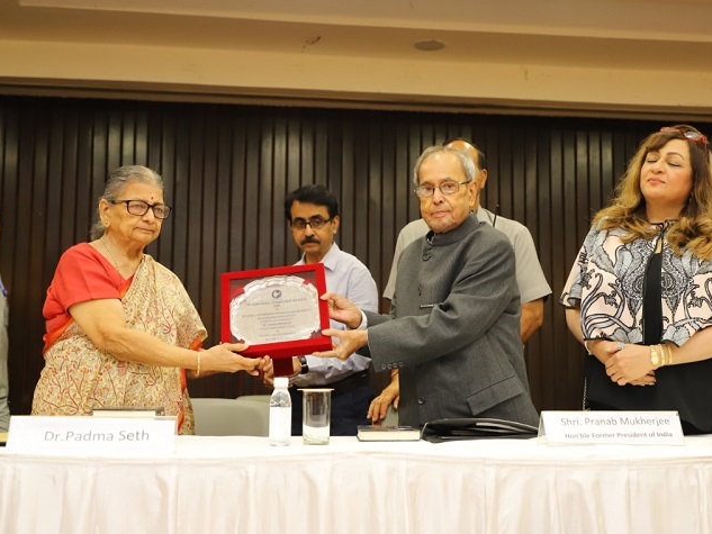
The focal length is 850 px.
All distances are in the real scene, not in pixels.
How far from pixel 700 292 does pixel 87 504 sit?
1.65 meters

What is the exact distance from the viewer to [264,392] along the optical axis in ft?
19.6

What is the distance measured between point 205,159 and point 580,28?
8.86ft

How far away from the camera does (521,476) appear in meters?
1.81

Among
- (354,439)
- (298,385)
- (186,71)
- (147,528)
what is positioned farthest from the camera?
(186,71)

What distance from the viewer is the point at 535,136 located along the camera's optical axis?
20.6ft

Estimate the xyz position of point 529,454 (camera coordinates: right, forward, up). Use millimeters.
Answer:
(375, 1840, -407)

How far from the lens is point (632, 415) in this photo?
6.56 feet

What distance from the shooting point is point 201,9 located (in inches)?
202

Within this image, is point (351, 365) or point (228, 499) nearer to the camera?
point (228, 499)

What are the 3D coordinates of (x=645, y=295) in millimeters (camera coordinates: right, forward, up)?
(816, 2380, -79)

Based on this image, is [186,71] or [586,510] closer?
[586,510]

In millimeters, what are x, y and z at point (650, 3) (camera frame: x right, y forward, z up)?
(1846, 5257, 1650)

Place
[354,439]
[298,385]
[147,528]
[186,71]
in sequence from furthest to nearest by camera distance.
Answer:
[186,71], [298,385], [354,439], [147,528]

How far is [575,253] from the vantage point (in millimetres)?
6234

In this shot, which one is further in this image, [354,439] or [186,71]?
[186,71]

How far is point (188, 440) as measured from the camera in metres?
2.18

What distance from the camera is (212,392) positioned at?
19.6ft

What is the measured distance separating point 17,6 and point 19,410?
8.67 feet

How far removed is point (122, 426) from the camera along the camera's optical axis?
189cm

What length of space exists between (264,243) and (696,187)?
3.90 metres

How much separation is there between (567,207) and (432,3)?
6.32 ft

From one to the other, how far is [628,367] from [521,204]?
401 cm
